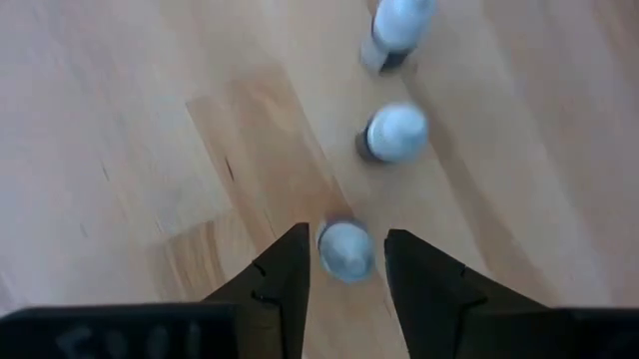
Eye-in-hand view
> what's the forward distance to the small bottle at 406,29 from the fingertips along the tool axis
around 1.8 cm
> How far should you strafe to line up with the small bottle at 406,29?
right 1.7 cm
